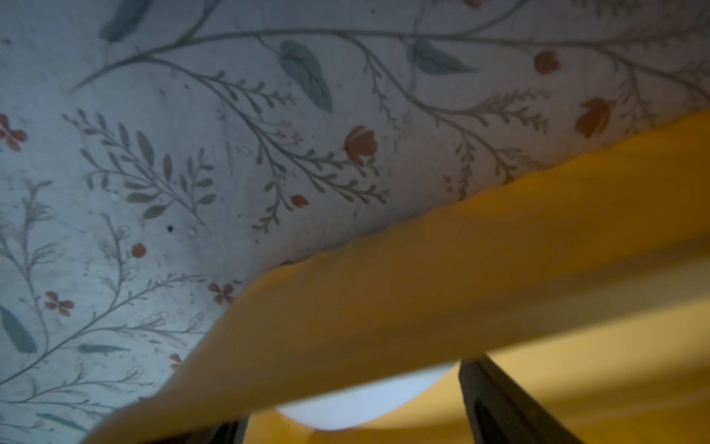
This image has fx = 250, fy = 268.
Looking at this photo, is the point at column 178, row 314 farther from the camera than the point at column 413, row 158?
Yes.
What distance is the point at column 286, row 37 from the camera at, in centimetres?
Approximately 7.6 centimeters.
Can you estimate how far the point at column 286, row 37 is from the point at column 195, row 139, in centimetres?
Approximately 4.5 centimeters.
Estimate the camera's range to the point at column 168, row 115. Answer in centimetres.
Approximately 8.5 centimeters.
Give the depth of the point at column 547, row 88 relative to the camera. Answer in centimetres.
Approximately 7.7 centimeters.
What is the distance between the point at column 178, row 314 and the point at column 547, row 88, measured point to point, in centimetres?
Approximately 17.0 centimeters.
